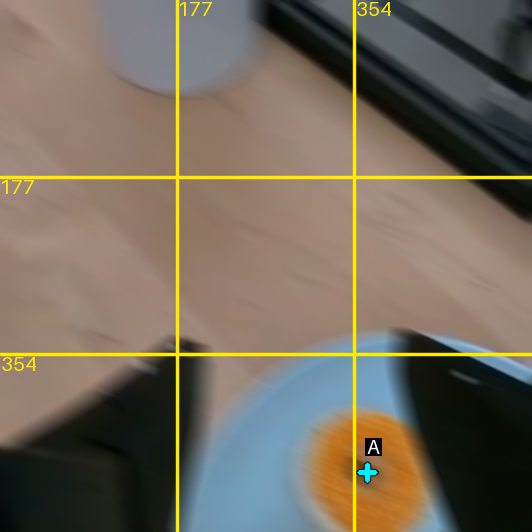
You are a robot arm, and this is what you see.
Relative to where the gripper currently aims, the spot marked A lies 1.2in right and 2.9in down.
